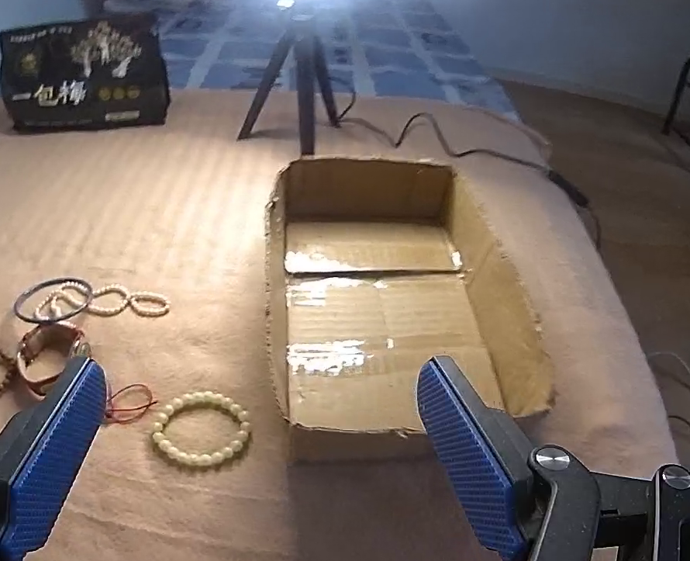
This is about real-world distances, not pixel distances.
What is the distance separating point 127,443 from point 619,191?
1.375 m

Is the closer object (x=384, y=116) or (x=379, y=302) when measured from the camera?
(x=379, y=302)

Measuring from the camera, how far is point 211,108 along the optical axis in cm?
60.9

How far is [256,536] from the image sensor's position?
0.814 feet

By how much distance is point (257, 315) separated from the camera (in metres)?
0.365

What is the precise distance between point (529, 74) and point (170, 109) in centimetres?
158.8

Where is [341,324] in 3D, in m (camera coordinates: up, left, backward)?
(-0.033, 0.002, -0.362)

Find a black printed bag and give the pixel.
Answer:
(86, 72)

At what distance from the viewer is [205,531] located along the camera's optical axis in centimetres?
24.5

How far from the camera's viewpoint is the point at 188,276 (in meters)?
0.385

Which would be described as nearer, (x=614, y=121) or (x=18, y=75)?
(x=18, y=75)

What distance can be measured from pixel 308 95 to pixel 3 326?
380 mm

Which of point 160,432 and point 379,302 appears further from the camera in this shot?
point 379,302

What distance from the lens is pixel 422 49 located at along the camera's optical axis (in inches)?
36.87

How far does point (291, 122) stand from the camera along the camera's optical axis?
597 millimetres

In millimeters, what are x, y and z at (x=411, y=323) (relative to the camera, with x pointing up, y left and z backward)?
(-33, -52, -371)

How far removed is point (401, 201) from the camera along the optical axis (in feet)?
1.473

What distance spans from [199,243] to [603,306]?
1.286ft
